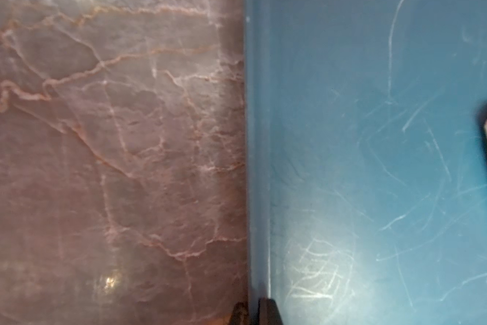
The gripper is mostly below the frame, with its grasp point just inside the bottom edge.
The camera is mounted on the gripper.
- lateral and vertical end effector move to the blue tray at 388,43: Right by 5 cm, up by 9 cm
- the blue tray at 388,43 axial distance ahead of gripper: 4 cm
